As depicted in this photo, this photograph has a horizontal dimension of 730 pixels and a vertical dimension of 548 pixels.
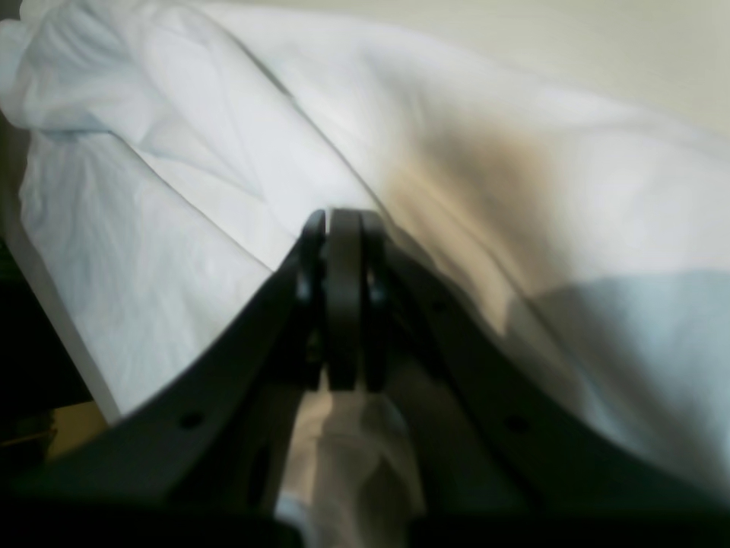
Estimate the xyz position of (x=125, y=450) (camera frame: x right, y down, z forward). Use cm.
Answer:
(-3.1, 2.3, 5.2)

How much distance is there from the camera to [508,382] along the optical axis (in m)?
0.07

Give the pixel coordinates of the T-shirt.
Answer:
(626, 227)

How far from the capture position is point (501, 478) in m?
0.05

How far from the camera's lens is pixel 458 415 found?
0.211ft

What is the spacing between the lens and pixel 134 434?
0.06m

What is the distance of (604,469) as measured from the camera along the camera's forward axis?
5.3 cm

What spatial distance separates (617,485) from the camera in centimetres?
5.1

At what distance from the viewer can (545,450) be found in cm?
5.5

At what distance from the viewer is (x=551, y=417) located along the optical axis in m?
0.06
